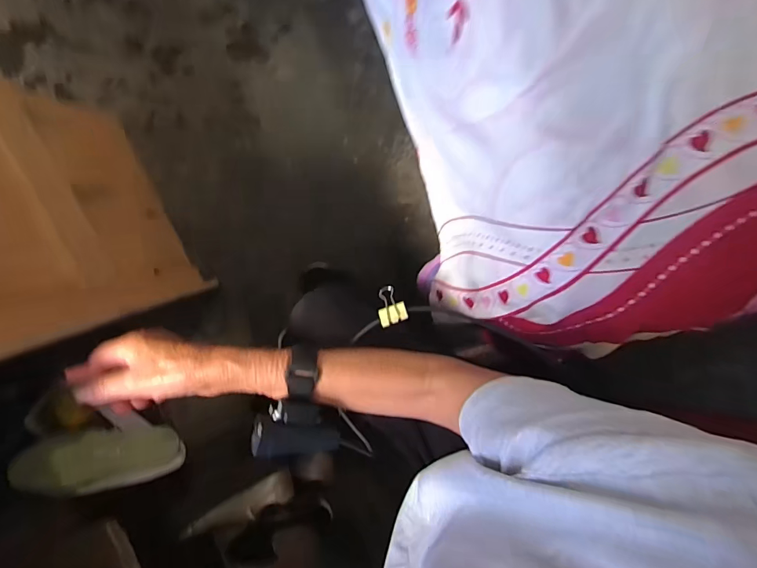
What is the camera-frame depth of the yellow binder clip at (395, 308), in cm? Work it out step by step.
Opposite edges: (388, 285), (388, 327)
Actual size parallel to the image plane ≈ 4.0 cm
Apparent size = 327 - 285 = 42 px
Focal length ≈ 410 px
Depth = focal length * actual size / apparent size = 410 * 4.0 / 42 = 39.0 cm
